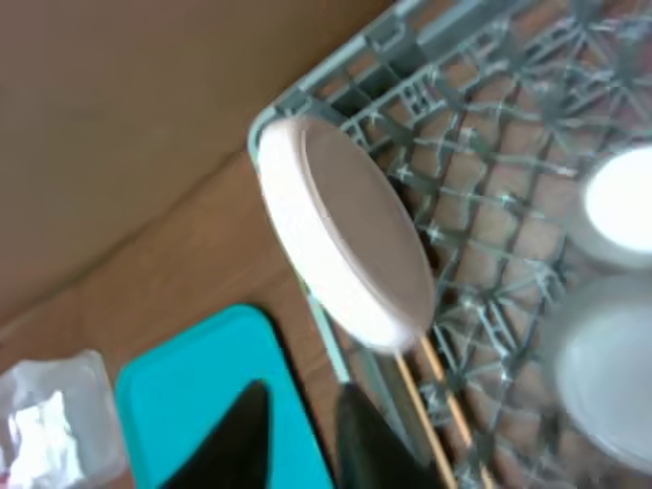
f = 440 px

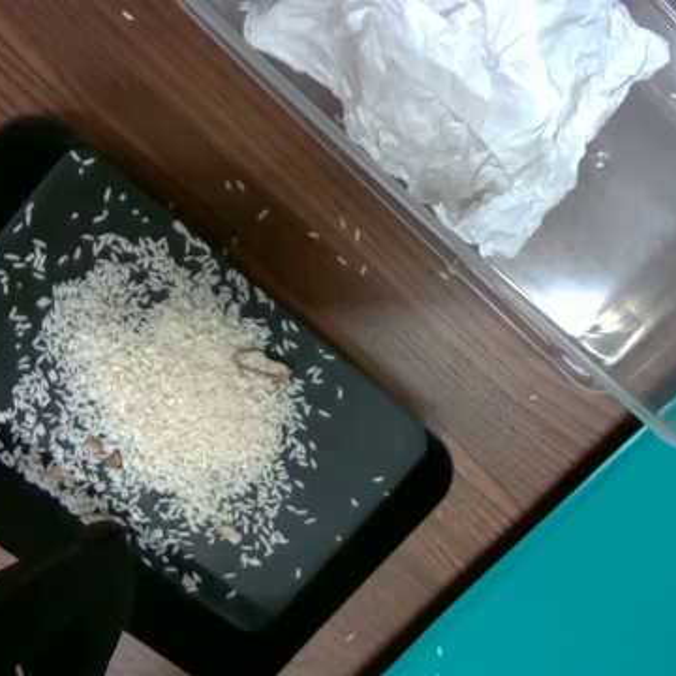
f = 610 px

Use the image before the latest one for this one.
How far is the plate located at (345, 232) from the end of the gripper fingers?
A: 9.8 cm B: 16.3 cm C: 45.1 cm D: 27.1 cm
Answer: B
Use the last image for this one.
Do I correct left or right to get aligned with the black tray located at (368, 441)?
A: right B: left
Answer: B
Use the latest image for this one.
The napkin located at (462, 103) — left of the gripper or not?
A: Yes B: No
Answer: B
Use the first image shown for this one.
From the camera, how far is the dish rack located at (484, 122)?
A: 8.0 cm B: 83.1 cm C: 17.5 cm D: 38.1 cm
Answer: D
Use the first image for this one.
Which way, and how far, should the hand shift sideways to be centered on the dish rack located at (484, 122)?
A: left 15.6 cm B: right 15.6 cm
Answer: B
